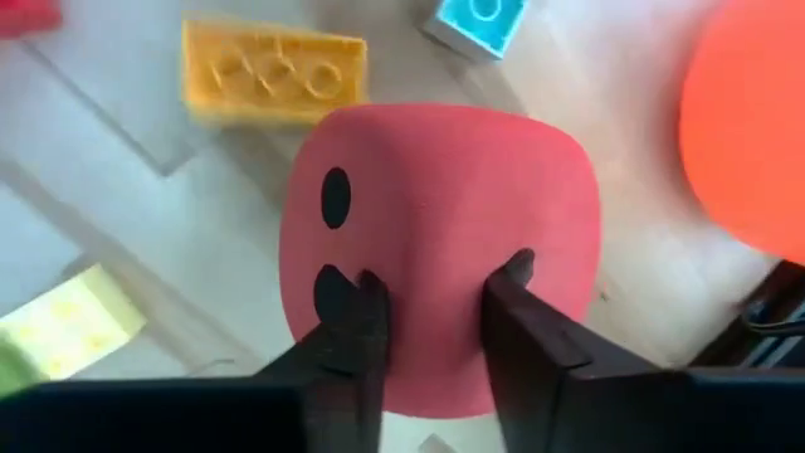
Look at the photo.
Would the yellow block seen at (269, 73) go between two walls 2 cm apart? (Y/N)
N
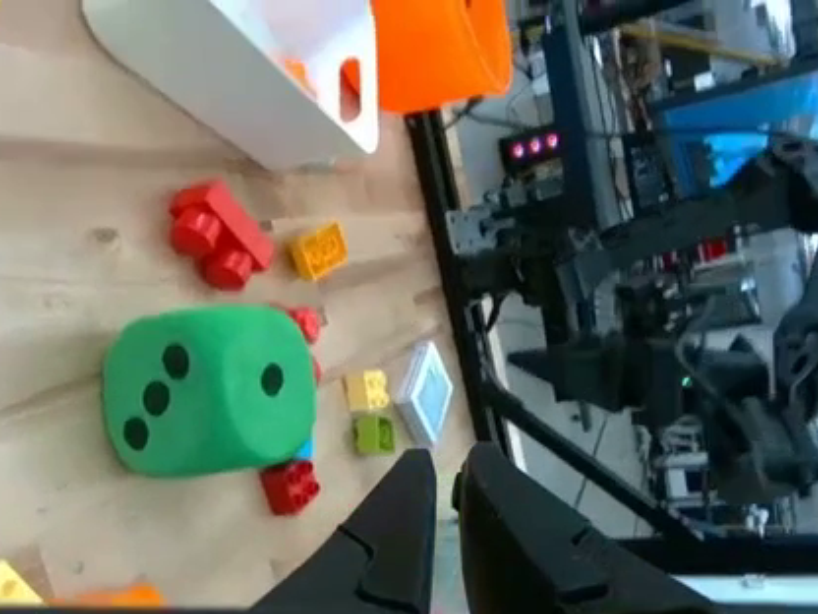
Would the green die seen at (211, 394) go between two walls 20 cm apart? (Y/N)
Y
